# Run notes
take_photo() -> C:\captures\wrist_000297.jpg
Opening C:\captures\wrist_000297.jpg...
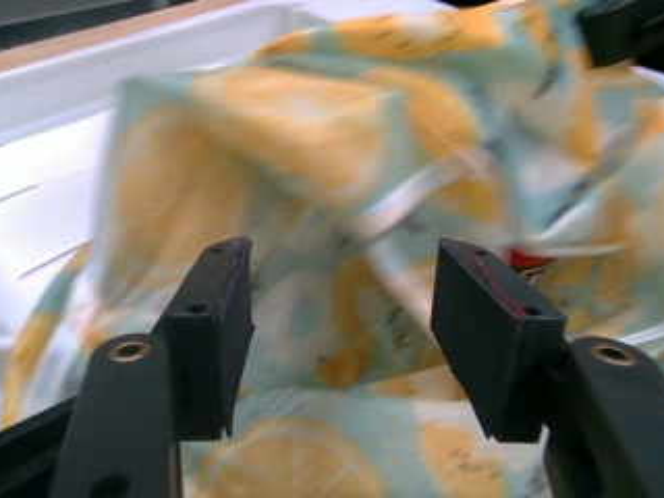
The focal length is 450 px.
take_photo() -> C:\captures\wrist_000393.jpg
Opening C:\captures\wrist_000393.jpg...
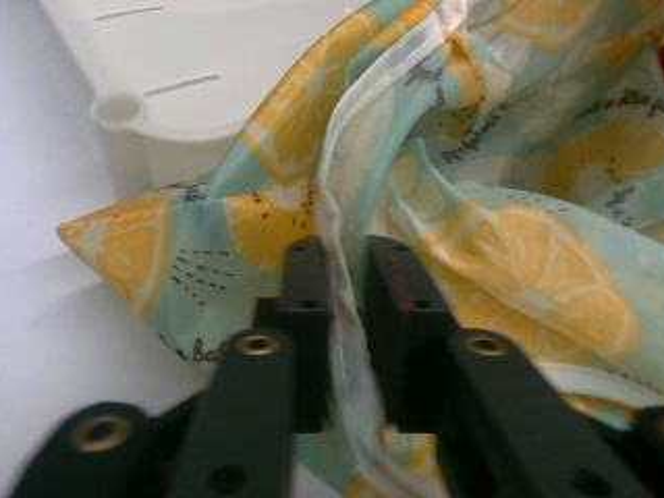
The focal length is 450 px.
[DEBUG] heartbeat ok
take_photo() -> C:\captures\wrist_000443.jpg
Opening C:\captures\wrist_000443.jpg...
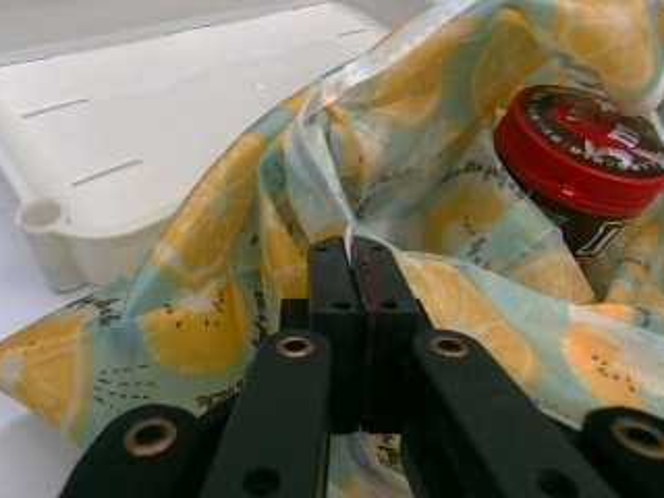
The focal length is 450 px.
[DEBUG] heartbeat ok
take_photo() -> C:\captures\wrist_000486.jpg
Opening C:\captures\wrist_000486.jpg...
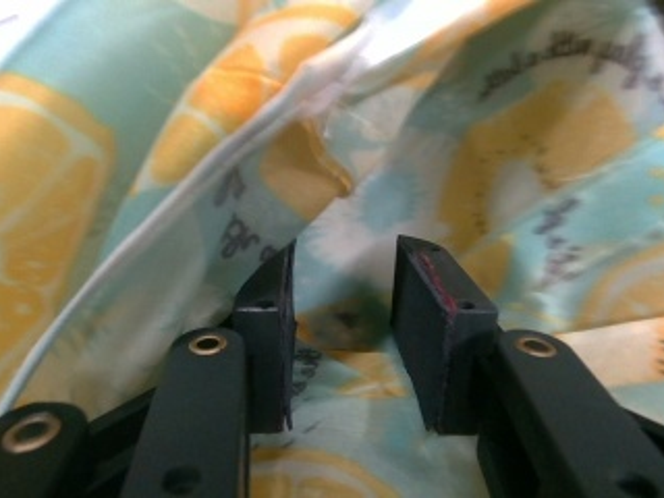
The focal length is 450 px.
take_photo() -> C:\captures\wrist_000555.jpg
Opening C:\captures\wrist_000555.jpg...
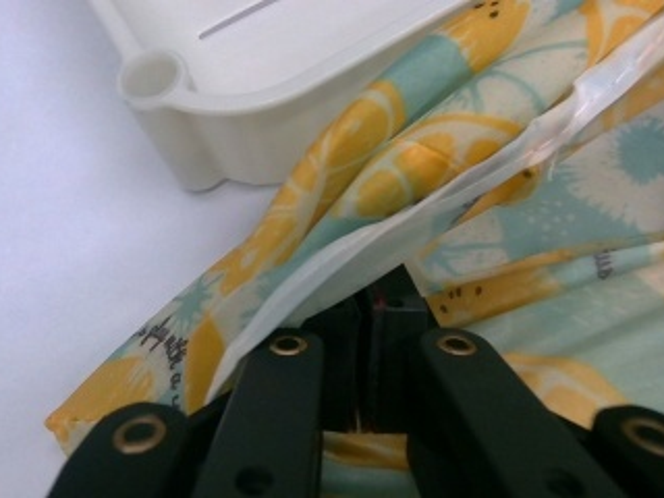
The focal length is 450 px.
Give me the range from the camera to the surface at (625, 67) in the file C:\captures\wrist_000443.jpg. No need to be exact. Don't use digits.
Sixteen centimetres
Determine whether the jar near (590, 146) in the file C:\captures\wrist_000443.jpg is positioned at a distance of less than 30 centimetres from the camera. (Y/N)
Y
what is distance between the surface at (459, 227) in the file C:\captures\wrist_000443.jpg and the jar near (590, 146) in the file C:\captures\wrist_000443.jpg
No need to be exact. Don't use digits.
Five centimetres
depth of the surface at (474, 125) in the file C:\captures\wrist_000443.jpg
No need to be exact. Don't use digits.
Eighteen centimetres
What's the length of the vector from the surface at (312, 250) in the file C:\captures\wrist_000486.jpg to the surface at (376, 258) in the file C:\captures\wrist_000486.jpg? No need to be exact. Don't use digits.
Two centimetres
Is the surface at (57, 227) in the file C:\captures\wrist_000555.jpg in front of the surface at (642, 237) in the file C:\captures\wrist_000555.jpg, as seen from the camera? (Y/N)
N
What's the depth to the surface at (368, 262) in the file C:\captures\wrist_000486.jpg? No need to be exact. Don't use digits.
Twelve centimetres
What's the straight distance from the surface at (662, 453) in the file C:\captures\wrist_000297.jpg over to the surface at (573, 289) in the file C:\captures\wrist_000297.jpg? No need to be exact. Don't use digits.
Fifteen centimetres
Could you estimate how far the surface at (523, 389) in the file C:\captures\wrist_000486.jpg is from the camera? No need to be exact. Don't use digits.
Six centimetres
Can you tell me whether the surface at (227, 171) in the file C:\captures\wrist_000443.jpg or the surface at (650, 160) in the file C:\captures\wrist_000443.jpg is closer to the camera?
The surface at (227, 171) in the file C:\captures\wrist_000443.jpg
